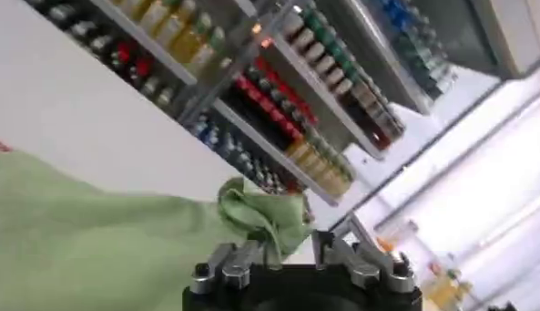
The estimated depth of the spot at pixel (516, 270) from the camera is 3.50 m.
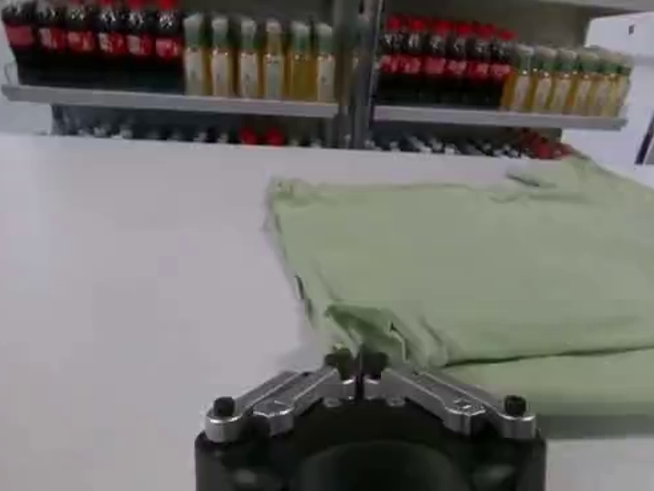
The estimated depth of the spot at pixel (267, 362) from the camera is 0.25 m.
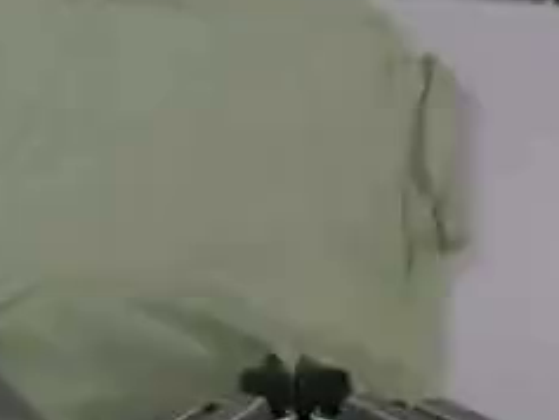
The estimated depth of the spot at pixel (442, 277) from the camera is 0.39 m.
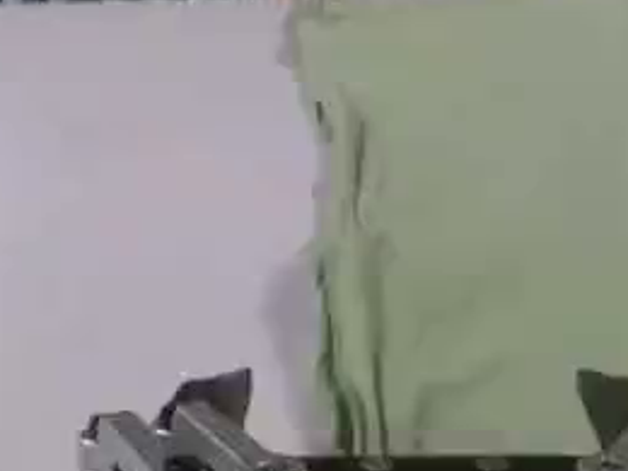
The estimated depth of the spot at pixel (551, 269) from the camera is 0.32 m.
